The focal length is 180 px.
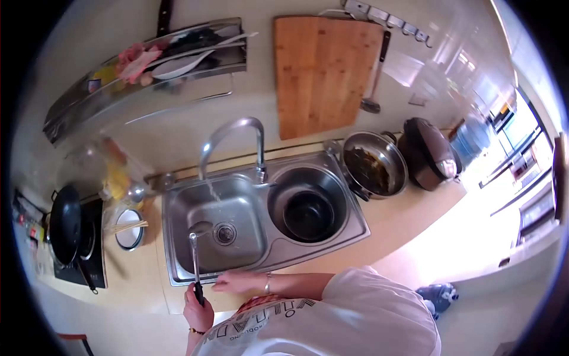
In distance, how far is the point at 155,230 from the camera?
54.6cm

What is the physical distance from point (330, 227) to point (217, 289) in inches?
19.28

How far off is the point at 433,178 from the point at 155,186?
1.219 m

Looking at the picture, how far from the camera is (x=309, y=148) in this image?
2.685 feet

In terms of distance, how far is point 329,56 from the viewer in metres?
0.416

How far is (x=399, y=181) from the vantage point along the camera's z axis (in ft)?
2.426

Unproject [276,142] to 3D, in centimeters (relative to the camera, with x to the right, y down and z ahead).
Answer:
(-4.4, -13.8, 68.2)

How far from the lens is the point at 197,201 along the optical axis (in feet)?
2.633

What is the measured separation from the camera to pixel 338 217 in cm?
73.7

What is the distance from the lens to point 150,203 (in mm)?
581

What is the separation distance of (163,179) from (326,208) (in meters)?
0.692

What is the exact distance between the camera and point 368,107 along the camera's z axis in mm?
664

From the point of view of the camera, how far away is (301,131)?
67.0 centimetres

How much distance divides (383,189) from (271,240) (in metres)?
0.527

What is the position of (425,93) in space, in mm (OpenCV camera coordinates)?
(1038, -647, 980)

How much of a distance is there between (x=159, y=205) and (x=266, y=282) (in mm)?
531

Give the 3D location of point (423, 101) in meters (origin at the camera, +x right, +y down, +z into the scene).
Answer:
(0.770, -0.443, 0.761)
